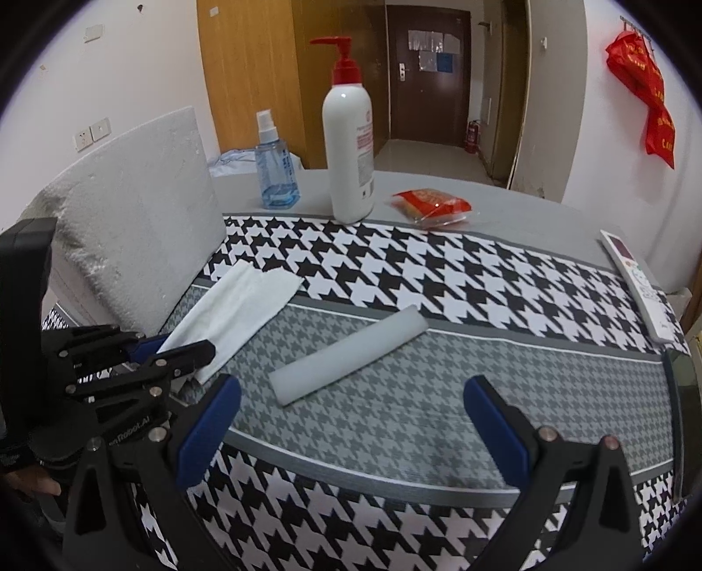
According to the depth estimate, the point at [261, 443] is 13 centimeters from the camera.
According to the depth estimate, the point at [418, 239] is 25 centimeters from the camera.
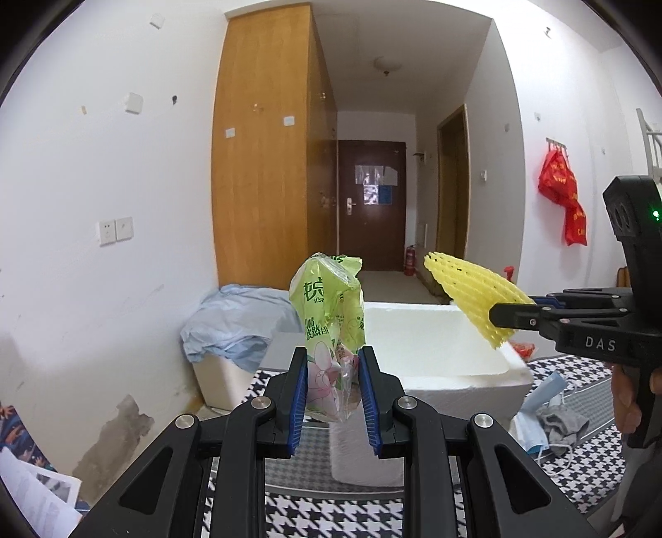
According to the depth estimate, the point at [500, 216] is 140 centimeters from the camera.
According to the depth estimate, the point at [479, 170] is 160 centimeters from the camera.
